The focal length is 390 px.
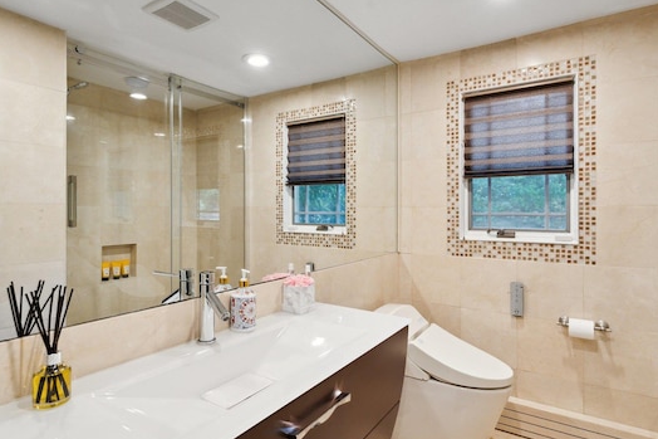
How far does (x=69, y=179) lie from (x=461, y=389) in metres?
1.73

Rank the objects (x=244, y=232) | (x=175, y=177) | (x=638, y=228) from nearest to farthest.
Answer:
(x=175, y=177) < (x=244, y=232) < (x=638, y=228)

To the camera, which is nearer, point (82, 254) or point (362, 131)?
point (82, 254)

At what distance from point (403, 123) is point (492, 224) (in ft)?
2.77

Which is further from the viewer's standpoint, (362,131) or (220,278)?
(362,131)

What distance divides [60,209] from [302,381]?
740 mm

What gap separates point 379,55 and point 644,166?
149cm

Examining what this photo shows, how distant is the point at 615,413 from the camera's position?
78.2 inches

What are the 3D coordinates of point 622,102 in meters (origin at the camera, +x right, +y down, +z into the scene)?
(1.44, -0.57, 1.93)

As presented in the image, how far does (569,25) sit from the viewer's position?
2.05 meters

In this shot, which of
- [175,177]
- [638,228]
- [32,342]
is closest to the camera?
[32,342]

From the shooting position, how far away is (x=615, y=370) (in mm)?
1978

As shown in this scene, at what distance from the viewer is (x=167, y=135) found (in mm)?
1256

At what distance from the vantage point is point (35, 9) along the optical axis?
2.99 ft

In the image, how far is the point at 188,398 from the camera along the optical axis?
1050 millimetres

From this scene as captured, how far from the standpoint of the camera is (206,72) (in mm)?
1411

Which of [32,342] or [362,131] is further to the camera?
[362,131]

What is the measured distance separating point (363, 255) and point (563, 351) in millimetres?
1160

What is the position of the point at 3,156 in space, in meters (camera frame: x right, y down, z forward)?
(-0.73, -0.14, 0.85)

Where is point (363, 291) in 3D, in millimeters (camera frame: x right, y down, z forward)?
(195, 408, 2228)

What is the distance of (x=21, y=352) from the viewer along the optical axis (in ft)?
2.87

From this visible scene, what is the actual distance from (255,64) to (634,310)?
6.99ft

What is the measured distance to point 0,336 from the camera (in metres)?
0.85
